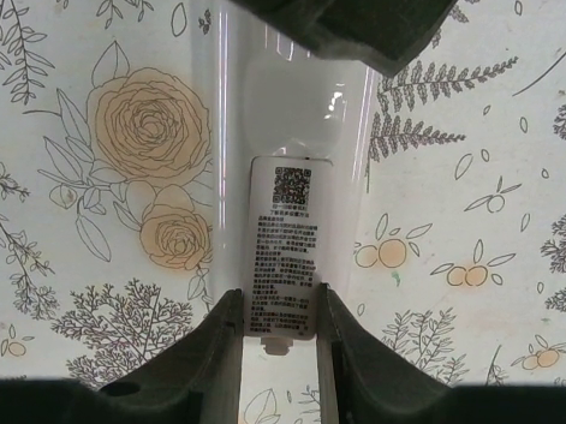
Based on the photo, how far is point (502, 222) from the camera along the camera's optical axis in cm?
17.6

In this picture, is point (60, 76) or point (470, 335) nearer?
point (60, 76)

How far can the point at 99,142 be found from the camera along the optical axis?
16.0 cm

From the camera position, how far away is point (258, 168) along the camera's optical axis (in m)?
0.14

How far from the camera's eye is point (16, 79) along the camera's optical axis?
0.495ft

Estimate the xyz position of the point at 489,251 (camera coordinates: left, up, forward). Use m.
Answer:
(-0.080, -0.015, 0.181)

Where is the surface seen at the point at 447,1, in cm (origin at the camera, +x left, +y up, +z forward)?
(-3.2, 4.1, 9.4)

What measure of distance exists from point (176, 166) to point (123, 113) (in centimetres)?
2.4

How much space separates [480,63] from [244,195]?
86 mm

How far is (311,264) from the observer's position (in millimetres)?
146

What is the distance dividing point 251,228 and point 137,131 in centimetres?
5.2

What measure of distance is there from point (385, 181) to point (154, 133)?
81 millimetres

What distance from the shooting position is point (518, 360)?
20.6 cm

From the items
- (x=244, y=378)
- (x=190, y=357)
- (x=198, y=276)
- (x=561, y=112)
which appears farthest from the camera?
(x=244, y=378)

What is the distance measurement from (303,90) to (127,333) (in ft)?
0.41

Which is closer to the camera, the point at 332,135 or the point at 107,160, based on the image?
the point at 332,135

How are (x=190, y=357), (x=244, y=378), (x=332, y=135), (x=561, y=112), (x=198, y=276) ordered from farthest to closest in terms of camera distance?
(x=244, y=378) > (x=198, y=276) > (x=561, y=112) > (x=332, y=135) > (x=190, y=357)

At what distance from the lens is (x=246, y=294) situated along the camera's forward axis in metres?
0.15

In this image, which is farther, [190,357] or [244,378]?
[244,378]

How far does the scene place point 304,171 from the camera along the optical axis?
0.455 feet

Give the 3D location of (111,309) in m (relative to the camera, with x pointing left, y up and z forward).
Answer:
(0.070, -0.039, 0.189)

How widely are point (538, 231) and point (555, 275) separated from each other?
0.078 feet

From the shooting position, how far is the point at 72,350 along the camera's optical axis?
19.8 centimetres
